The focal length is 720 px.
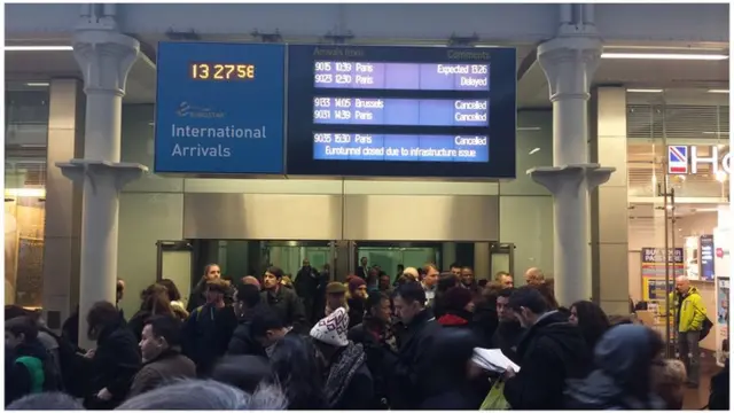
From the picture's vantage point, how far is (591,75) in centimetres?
776

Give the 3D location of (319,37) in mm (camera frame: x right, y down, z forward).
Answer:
(-516, -1833, 7781)

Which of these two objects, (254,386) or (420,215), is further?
(420,215)

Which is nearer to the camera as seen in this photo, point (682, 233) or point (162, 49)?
point (162, 49)

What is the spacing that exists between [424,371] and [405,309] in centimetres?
110

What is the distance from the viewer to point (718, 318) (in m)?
11.8

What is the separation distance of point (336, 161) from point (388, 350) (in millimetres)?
2530

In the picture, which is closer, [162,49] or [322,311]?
[162,49]

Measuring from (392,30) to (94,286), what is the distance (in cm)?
418

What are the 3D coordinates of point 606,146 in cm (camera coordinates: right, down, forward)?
(351, -88, 1055)

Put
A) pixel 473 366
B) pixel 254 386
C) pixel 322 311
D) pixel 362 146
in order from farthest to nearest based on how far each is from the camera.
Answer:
pixel 322 311 → pixel 362 146 → pixel 473 366 → pixel 254 386

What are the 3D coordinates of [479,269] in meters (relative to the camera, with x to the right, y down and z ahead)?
(1.94, 1.08, 12.36)

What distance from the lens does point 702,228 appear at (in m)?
12.6

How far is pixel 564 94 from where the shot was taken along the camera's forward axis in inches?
303

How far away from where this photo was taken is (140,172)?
7.66m

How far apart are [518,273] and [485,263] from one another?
58cm

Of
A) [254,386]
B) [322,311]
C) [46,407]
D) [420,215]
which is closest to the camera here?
[46,407]

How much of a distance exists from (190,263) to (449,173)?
646 cm

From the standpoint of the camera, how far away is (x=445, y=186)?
486 inches

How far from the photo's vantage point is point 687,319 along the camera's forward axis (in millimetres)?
10539

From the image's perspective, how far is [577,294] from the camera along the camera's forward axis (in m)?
7.66

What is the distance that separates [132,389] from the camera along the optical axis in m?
3.69

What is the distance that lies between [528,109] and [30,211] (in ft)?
26.8
